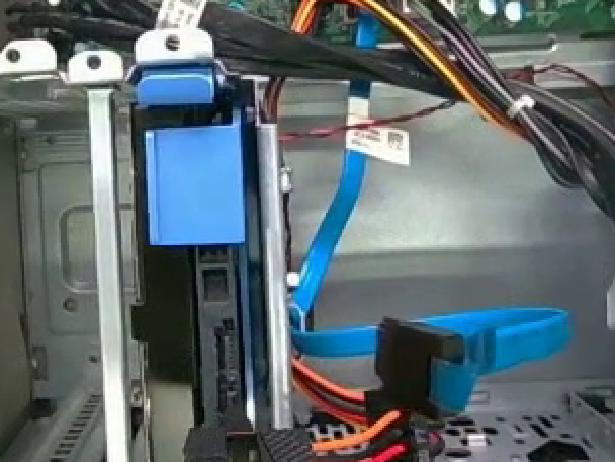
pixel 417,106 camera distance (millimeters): 283
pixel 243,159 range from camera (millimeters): 183
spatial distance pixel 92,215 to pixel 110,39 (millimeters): 93
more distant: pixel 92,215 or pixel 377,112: pixel 92,215
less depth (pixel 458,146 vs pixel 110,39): pixel 110,39
